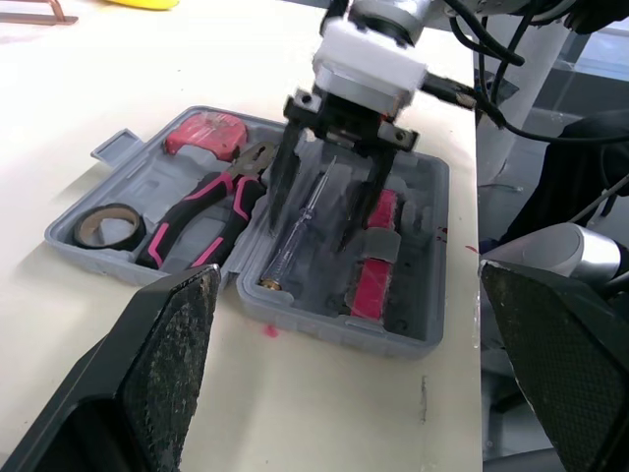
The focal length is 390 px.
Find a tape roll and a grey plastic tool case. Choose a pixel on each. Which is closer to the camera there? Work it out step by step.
Tape roll: at (90, 220), depth ≈ 23.6 cm
Grey plastic tool case: at (149, 179), depth ≈ 27.9 cm
Compare the depths: 23.6 < 27.9
Answer: tape roll
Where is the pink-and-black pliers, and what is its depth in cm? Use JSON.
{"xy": [241, 179], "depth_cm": 27.9}
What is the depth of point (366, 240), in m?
0.25
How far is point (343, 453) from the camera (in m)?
0.18
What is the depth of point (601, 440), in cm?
6.3
